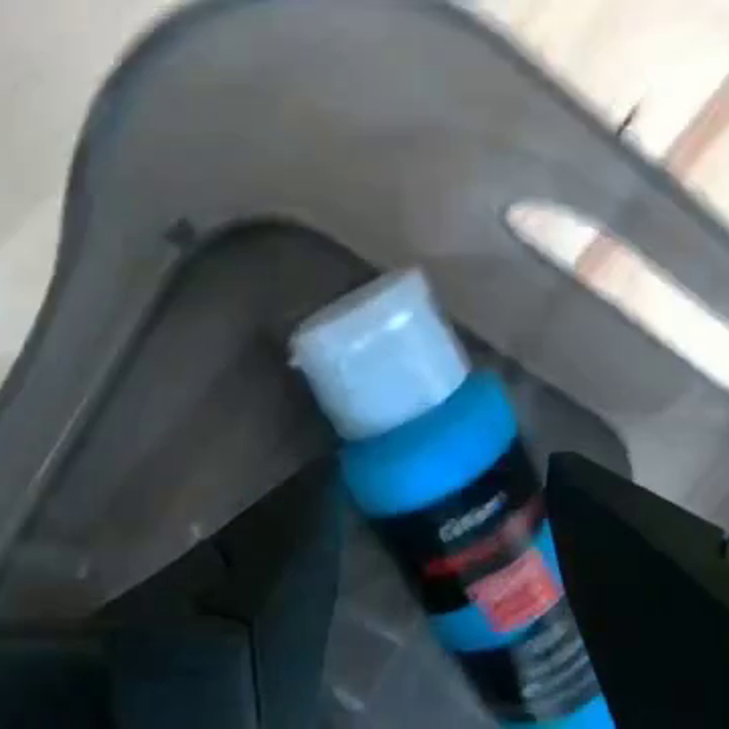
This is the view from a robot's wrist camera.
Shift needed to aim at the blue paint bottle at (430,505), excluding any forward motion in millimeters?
left: 5; down: 5
